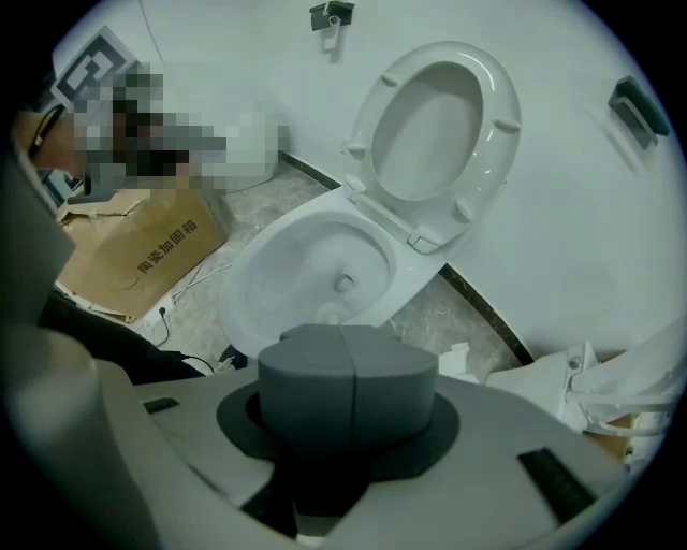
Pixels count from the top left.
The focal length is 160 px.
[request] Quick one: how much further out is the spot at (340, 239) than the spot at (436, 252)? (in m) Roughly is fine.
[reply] Something like 0.14 metres.
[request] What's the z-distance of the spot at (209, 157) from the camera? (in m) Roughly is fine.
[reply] Somewhere near 0.71 metres.
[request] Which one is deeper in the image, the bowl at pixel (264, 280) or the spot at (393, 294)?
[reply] The bowl at pixel (264, 280).
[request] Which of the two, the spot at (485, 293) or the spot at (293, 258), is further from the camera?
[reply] My answer is the spot at (485, 293).
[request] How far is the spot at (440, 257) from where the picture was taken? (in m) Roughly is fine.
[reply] Maybe 0.37 metres.
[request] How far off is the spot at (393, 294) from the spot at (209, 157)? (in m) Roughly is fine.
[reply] Around 1.28 metres.
